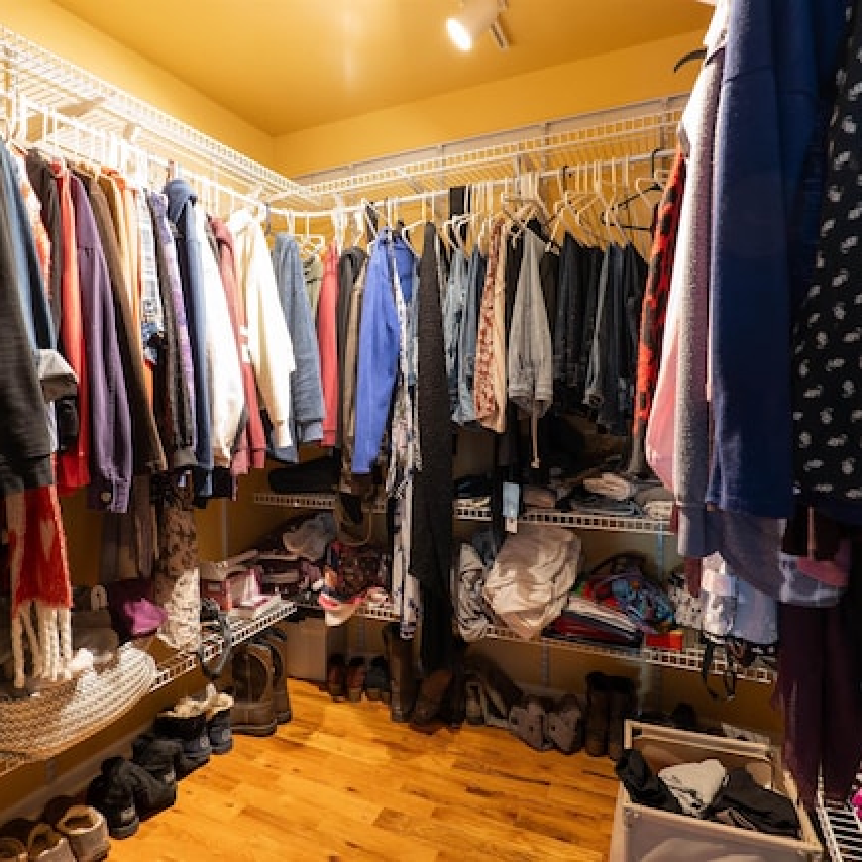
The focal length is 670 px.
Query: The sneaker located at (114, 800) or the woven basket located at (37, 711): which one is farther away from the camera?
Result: the sneaker
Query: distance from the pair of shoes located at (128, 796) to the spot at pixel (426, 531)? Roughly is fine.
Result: around 3 feet
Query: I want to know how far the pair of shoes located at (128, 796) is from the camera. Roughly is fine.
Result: around 6 feet
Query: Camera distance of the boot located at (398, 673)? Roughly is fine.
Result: around 7 feet
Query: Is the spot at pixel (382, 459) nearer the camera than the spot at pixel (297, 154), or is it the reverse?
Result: the spot at pixel (382, 459)
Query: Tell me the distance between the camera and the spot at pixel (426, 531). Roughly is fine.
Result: around 7 feet
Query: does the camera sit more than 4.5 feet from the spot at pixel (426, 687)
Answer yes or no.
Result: yes
